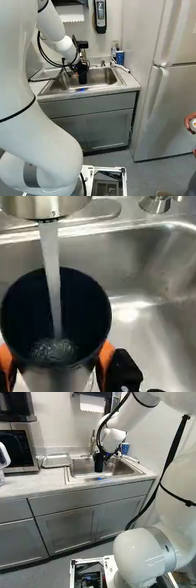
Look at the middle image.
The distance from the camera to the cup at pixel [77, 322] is 18.3 centimeters.
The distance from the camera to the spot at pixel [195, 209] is 39.6 centimeters.
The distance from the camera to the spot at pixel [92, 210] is 35.7 centimeters.
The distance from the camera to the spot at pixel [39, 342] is 18.3 centimeters.
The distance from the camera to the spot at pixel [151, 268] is 43.5 centimeters.
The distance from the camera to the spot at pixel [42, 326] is 18.2 centimeters.
